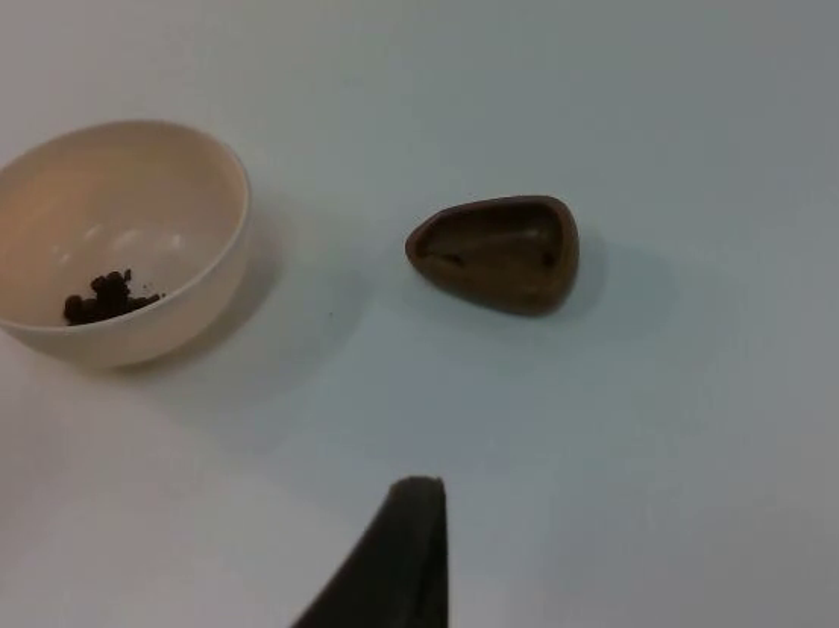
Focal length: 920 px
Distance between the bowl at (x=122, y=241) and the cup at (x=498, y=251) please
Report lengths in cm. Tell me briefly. Roughly 21.6 cm in a straight line.
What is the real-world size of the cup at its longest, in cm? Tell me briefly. It measures roughly 9.4 cm.
